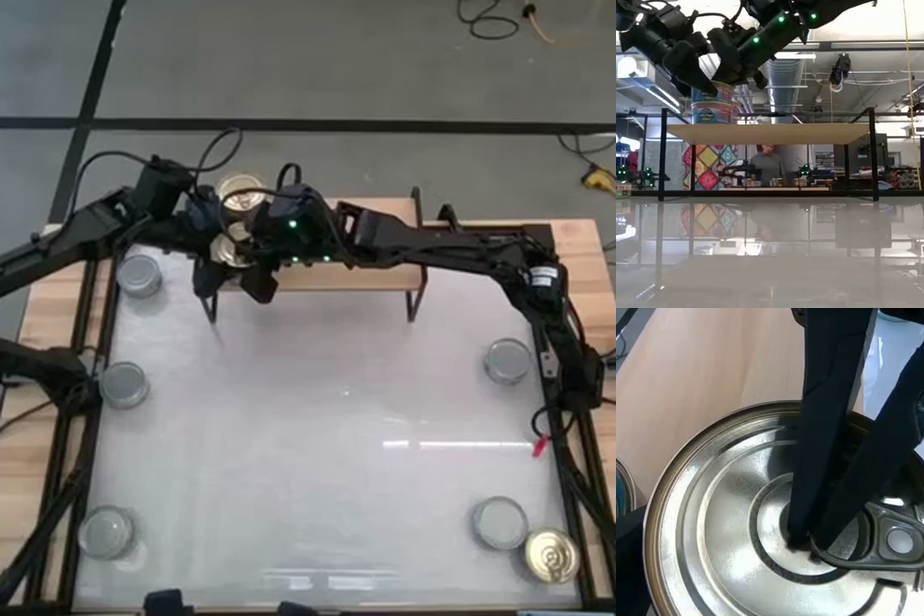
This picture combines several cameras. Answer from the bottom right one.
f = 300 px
[request] the gold-lidded tin at (717, 516) less than 20mm from the end effector fingertips
Yes or no?
[reply] no
[request] For alignment with the lid at (762, 540), is a rightward move of the end effector required? Yes or no?
[reply] no
